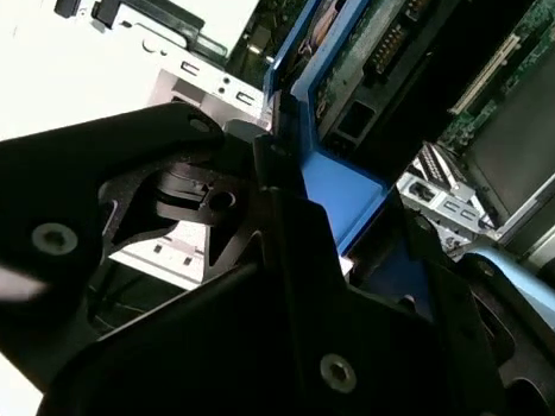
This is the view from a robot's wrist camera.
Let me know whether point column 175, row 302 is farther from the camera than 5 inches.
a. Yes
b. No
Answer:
b
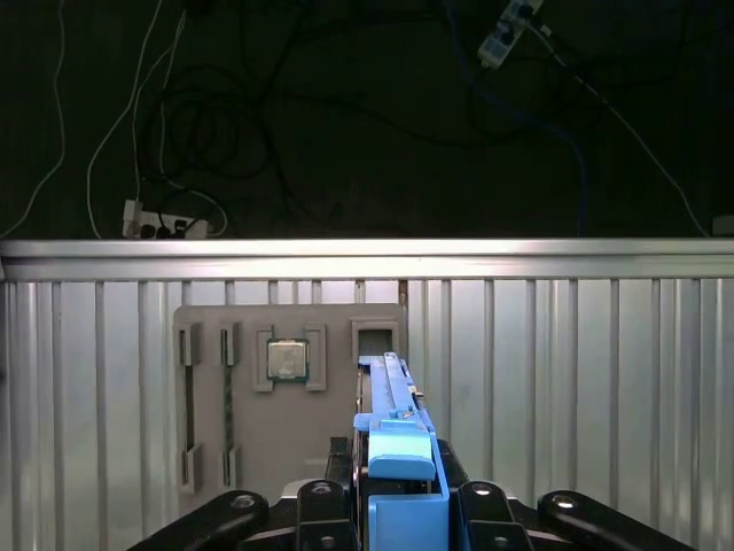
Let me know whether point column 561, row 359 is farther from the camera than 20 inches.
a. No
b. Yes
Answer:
a
